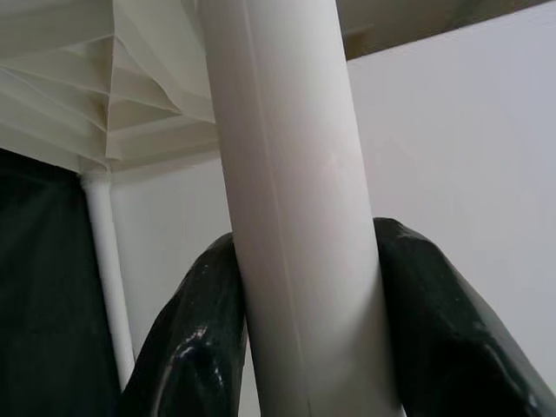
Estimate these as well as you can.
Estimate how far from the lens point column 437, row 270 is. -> Close to 0.062 m.
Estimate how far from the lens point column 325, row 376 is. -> Close to 0.066 m.
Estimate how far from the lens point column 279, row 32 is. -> Close to 0.069 m.
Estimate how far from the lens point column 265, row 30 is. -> Close to 0.069 m.
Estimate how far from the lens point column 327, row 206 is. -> Close to 0.068 m.
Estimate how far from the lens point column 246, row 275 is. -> Close to 0.072 m.
